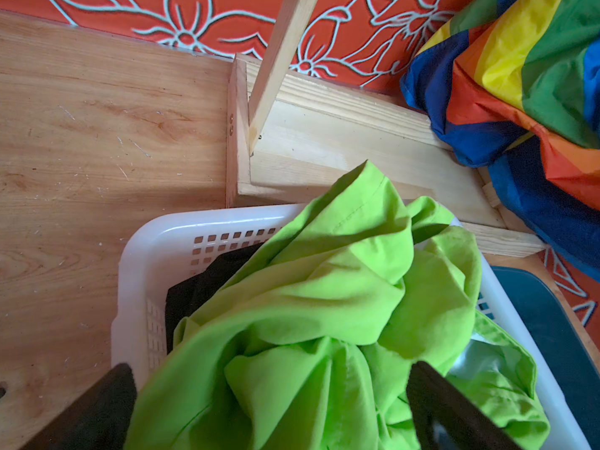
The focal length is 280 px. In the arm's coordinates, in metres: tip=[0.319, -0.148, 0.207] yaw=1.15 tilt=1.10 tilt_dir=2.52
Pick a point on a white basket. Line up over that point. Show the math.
White basket: pixel (176, 244)
Where the gripper would land: (190, 402)
Offset right in the picture ≈ -0.036 m
Offset up in the picture ≈ 0.088 m
Picture right, in the arm's axes = (cos(yaw), sin(yaw)) = (cos(1.15), sin(1.15)) = (0.408, 0.913)
Picture up, in the arm's axes = (-sin(yaw), cos(yaw)) = (-0.913, 0.408)
Move = offset right × picture right + offset up × picture up = -0.036 × (0.408, 0.913) + 0.088 × (-0.913, 0.408) = (-0.095, 0.003) m
Target = tip + move = (0.319, -0.148) + (-0.095, 0.003) = (0.224, -0.145) m
Distance to move = √((-0.095)² + 0.003²) = 0.095 m
Lined up before the move (within 0.02 m)? 0.095 ≥ 0.02, so no
